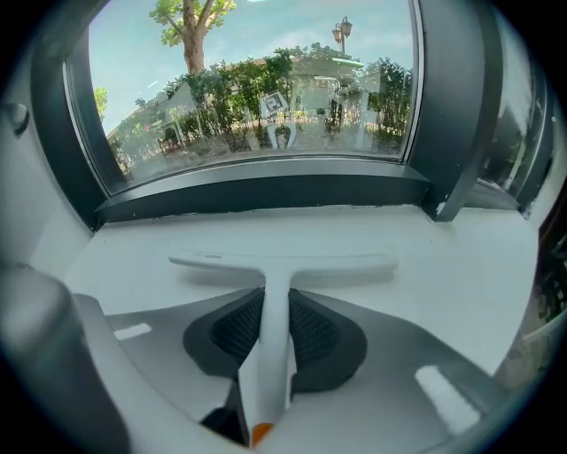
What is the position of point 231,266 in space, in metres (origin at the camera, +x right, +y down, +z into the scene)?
(-0.045, 0.039, 0.118)

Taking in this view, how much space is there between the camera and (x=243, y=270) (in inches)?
4.62

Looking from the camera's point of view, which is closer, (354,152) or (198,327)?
(198,327)

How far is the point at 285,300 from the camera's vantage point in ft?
0.334

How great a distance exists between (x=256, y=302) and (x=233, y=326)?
0.030m

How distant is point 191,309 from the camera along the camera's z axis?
0.200ft

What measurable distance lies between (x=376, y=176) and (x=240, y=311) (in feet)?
0.734

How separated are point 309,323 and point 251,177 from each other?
178 mm

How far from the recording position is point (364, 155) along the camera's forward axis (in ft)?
0.691

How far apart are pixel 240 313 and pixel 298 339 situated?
1.92 inches

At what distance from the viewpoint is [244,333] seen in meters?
0.074

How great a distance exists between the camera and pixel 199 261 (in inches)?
4.71

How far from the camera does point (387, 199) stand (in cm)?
17.7

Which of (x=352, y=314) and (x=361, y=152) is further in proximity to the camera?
(x=361, y=152)

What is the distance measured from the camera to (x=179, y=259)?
0.122 m

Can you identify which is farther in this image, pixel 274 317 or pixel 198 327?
pixel 274 317

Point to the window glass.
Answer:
[265,80]

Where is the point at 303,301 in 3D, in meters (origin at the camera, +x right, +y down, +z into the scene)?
(0.016, 0.054, 0.084)
